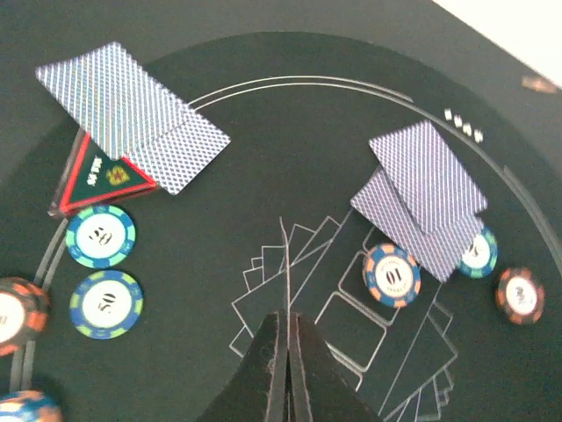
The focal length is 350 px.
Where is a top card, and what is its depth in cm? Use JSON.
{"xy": [437, 191], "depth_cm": 26.3}
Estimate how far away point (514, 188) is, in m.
0.291
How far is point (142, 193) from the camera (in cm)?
22.9
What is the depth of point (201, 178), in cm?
24.0
